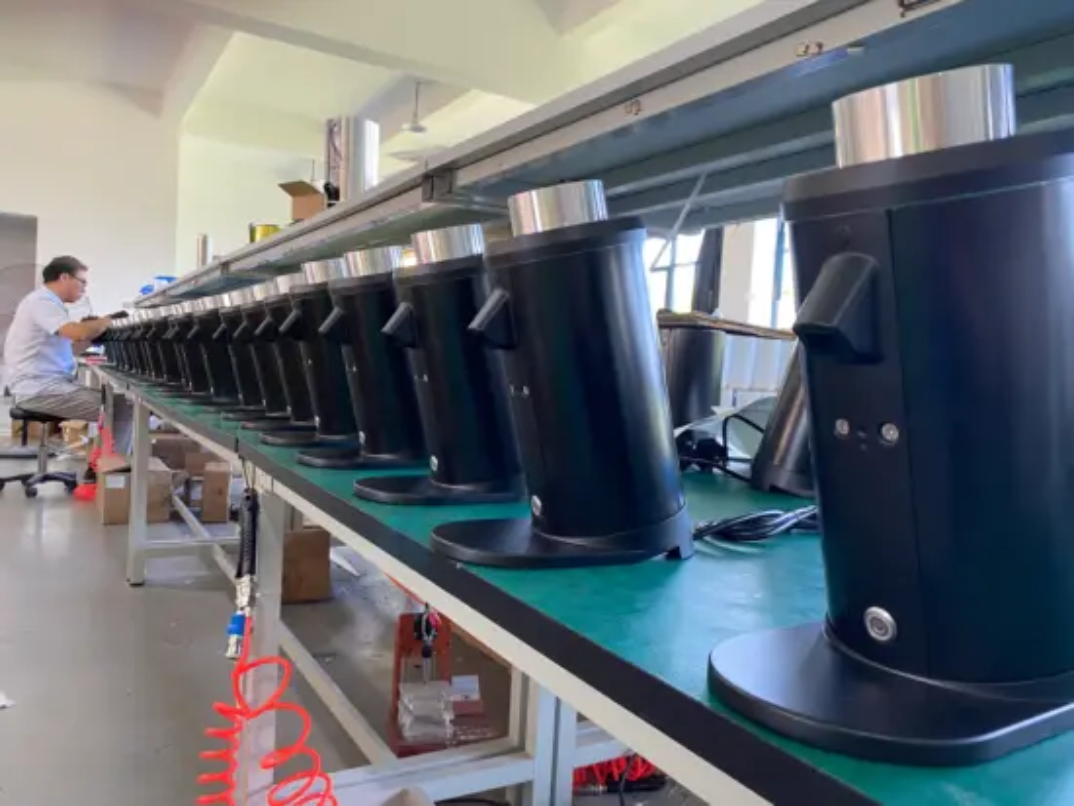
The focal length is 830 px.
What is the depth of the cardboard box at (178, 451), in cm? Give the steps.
Edges: (151, 451), (200, 451)
Actual size ≈ 28.4 cm
Size in pixels = 200 − 151 = 49 px
Depth = focal length × actual size / size in pixels = 830 × 28.4 / 49 = 481.1 cm
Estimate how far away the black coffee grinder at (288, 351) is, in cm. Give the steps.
Edges: (279, 277), (289, 446)
Actual size ≈ 27.4 cm
Size in pixels = √((289 − 279)² + (446 − 277)²) = 169 px
Depth = focal length × actual size / size in pixels = 830 × 27.4 / 169 = 134.6 cm
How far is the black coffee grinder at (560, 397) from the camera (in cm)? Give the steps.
Edges: (560, 183), (560, 567)
Actual size ≈ 28.5 cm
Size in pixels = 567 − 183 = 384 px
Depth = focal length × actual size / size in pixels = 830 × 28.5 / 384 = 61.6 cm
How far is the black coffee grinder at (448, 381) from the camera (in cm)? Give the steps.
Edges: (429, 229), (441, 503)
Actual size ≈ 27.7 cm
Size in pixels = √((441 − 429)² + (503 − 229)²) = 274 px
Depth = focal length × actual size / size in pixels = 830 × 27.7 / 274 = 83.9 cm
